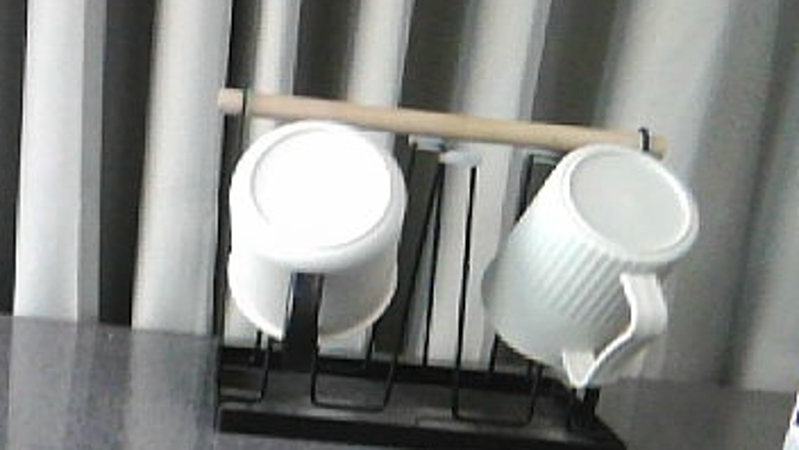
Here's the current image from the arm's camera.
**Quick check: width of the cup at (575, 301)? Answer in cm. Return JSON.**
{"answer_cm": 8.4}

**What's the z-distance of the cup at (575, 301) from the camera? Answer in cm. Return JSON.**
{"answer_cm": 55.3}

